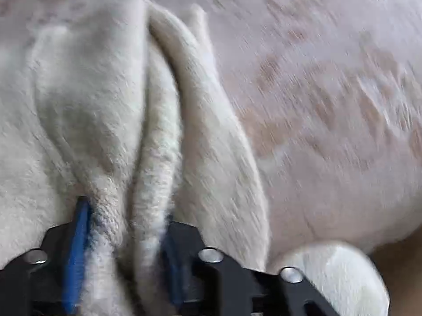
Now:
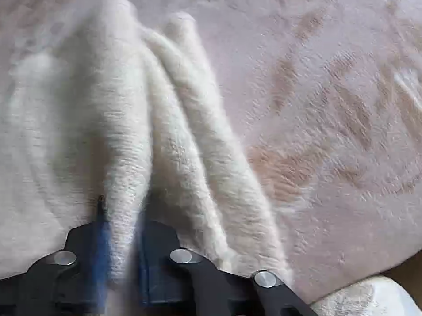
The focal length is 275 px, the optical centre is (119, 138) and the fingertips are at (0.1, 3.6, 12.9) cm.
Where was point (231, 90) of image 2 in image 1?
[228, 71]
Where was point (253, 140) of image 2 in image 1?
[241, 108]
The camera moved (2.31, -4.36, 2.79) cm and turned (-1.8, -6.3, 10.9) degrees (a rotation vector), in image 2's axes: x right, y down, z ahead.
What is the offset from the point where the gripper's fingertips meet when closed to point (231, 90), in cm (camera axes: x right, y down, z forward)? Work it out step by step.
Match in image 1: (228, 71)
Lens distortion: too large to triangulate
Depth ≈ 15.5 cm
Right of the camera ≈ 6.8 cm
Down from the camera ≈ -2.9 cm
From the fingertips = (right, down, depth) − fingertips = (6.8, -2.9, 15.5) − (0.1, 3.6, 12.9) = (6.7, -6.5, 2.6) cm
If I closed now, would that point be between the fingertips? no
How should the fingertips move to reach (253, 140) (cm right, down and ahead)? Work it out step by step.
Match in image 1: (241, 108)
Lens distortion: too large to triangulate
Depth ≈ 13.8 cm
Right of the camera ≈ 7.3 cm
Down from the camera ≈ 0.1 cm
From the fingertips = (right, down, depth) − fingertips = (7.3, 0.1, 13.8) − (0.1, 3.6, 12.9) = (7.2, -3.5, 0.9) cm
If I closed now, would that point be between the fingertips? no
